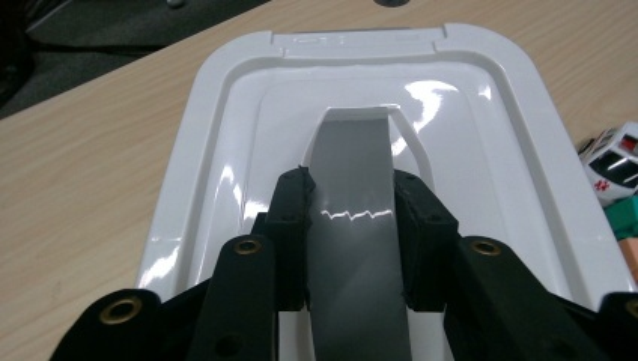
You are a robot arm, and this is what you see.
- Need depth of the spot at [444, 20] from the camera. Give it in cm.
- ~37.7cm
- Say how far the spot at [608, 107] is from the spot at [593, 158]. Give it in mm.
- ~96mm
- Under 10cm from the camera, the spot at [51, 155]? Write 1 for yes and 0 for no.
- 0
